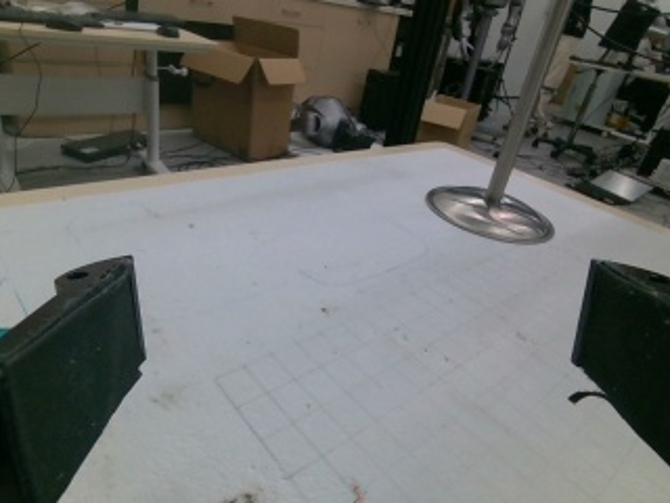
deeper object, point (24, 256) vs point (181, 34): Point (181, 34)
relative depth point (352, 252) wrt point (153, 399): 17.9 centimetres
point (465, 332) range from camera: 33.7 centimetres
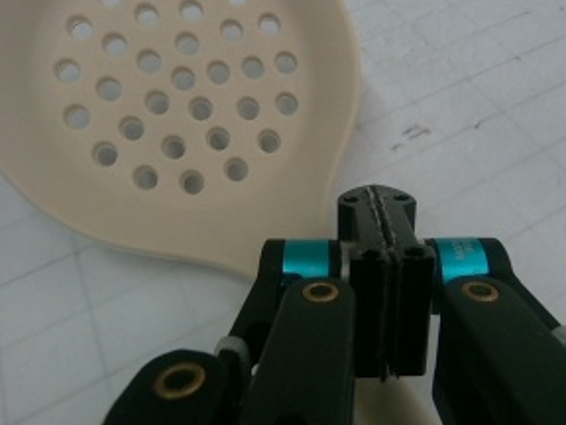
deeper object, point (57, 241) vs point (549, 339): Point (57, 241)
relative depth point (384, 46) wrt point (256, 290): 8.2 centimetres
point (152, 193) range from camera: 11.7 centimetres
